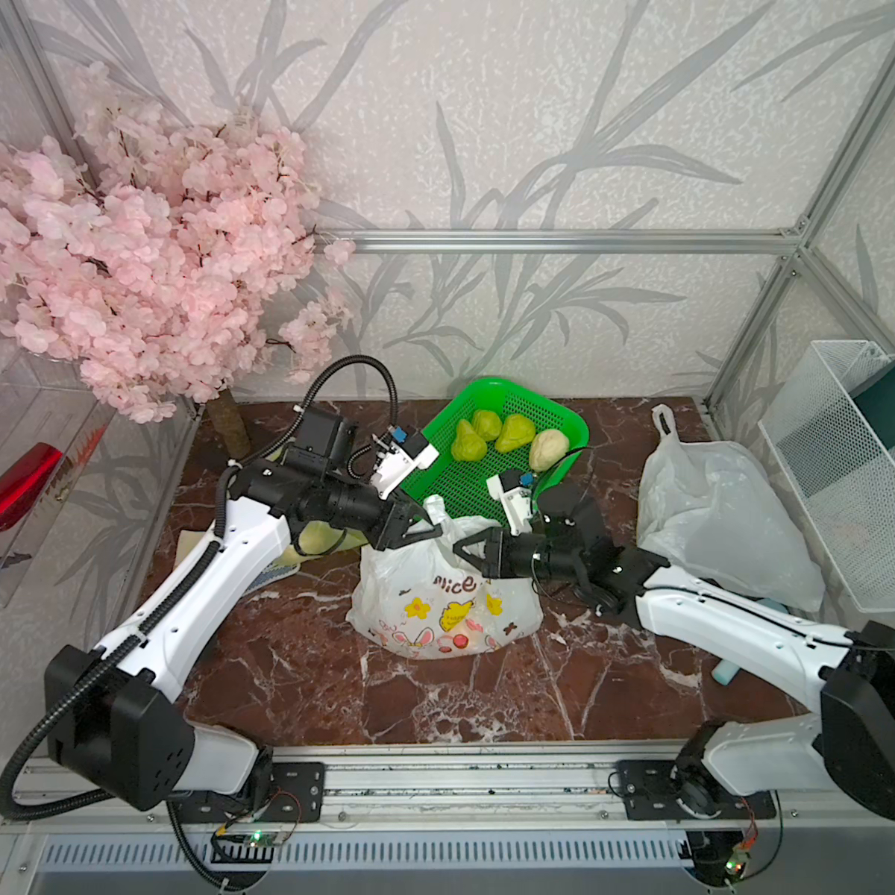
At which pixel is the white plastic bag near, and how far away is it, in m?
(719, 501), 0.981 m
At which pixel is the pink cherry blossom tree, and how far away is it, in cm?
(164, 261), 73.2 cm
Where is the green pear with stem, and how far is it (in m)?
(467, 447), 1.071 m
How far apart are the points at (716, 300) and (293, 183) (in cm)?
82.9
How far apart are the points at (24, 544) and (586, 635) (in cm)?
79.6
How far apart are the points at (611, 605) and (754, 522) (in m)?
0.506
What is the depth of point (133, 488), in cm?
105.7
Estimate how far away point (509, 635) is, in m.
0.816
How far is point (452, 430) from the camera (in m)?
1.112
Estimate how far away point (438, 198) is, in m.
0.930
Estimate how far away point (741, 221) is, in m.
0.957
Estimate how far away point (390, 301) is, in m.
1.087
